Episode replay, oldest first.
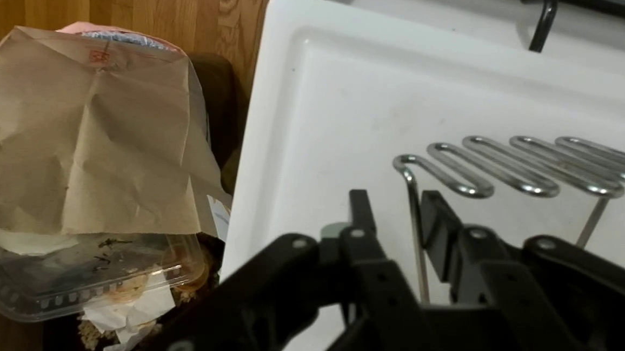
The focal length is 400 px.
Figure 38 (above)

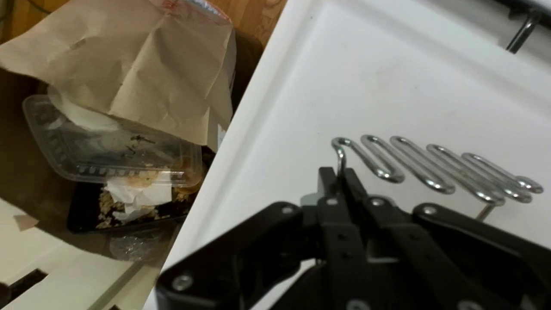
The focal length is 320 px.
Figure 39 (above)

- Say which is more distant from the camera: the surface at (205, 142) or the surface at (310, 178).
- the surface at (205, 142)
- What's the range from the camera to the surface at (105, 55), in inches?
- 14.3 inches
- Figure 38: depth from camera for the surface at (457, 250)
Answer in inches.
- 5.2 inches
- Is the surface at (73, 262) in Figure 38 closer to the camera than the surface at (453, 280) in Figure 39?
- no
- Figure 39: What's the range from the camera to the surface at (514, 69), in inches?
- 6.9 inches
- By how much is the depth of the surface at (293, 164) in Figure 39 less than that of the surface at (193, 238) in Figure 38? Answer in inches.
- 9.4 inches
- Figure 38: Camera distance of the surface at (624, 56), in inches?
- 9.0 inches
